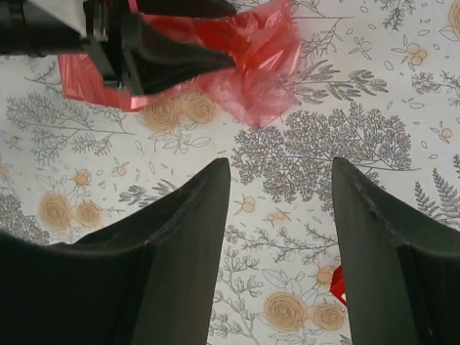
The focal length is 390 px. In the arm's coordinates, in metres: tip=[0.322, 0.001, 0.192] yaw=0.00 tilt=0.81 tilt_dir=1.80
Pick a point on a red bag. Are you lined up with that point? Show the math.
Red bag: pixel (260, 38)
Where the gripper would land if lowered straight down: (332, 121)
Error right in the image ≈ -0.057 m
Error up in the image ≈ 0.068 m
Image right, in the arm's axes = (cos(yaw), sin(yaw)) = (cos(0.00), sin(0.00)) = (1.000, 0.000)
Image up, in the arm's axes = (-sin(yaw), cos(yaw)) = (0.000, 1.000)
Move = error right × image right + error up × image up = -0.057 × (1.000, 0.000) + 0.068 × (0.000, 1.000) = (-0.057, 0.068) m
Goal = tip + move = (0.322, 0.001) + (-0.057, 0.068) = (0.265, 0.069) m
Length of the move = √((-0.057)² + 0.068²) = 0.089 m
Lined up (within 0.02 m)? 0.089 ≥ 0.02, so no
